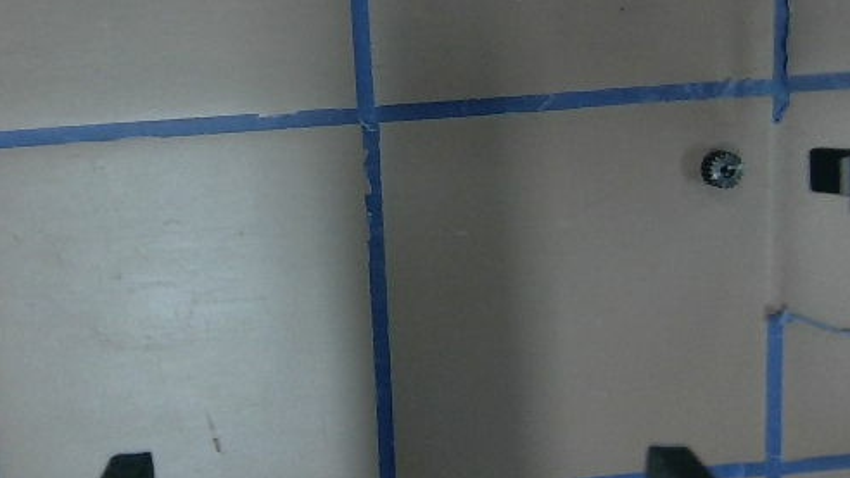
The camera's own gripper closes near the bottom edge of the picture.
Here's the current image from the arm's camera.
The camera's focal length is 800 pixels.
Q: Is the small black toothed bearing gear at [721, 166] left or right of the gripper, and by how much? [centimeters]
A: 21.2 cm right.
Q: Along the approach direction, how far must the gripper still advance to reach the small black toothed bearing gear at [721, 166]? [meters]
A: About 0.314 m.
